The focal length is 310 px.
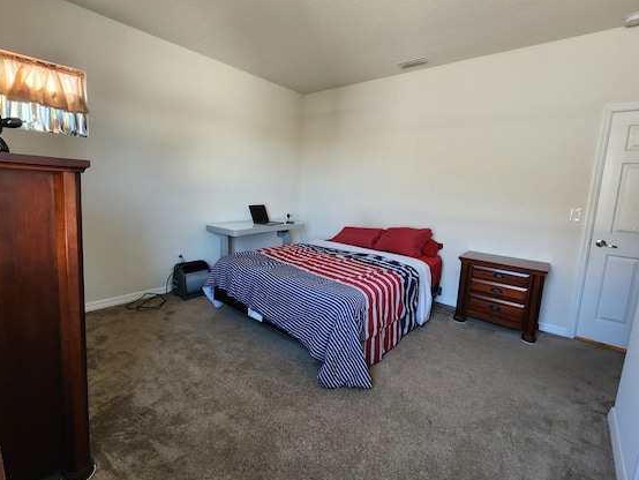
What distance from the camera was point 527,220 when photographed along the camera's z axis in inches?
126

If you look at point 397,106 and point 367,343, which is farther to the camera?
point 397,106

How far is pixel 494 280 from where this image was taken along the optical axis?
3.07 metres

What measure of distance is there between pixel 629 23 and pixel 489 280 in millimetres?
2334

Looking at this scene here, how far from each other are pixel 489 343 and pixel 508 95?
2.41 meters

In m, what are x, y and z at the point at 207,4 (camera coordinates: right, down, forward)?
(-0.92, -1.93, 2.46)

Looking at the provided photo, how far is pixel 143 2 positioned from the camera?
8.11ft

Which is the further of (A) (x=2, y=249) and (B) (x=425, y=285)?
(B) (x=425, y=285)

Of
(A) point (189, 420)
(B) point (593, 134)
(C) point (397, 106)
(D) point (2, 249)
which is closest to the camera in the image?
(D) point (2, 249)

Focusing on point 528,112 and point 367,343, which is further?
point 528,112

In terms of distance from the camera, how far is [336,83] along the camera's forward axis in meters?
4.31

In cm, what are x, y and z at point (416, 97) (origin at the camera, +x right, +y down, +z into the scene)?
(116, -171, 373)

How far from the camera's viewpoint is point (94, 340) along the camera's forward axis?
2433 mm

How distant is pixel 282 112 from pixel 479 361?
3.99 m

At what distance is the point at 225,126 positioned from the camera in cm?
391

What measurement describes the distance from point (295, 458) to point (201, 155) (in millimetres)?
3269

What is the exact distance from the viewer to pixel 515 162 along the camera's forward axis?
3205 millimetres

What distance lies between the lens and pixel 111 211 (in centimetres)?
300

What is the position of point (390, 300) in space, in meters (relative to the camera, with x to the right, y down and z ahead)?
(0.55, 0.47, 2.50)

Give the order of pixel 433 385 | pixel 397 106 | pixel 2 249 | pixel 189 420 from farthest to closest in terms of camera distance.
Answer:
pixel 397 106 → pixel 433 385 → pixel 189 420 → pixel 2 249

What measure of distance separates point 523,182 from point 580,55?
3.80ft

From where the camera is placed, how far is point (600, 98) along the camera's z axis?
109 inches

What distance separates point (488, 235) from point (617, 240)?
0.99 meters
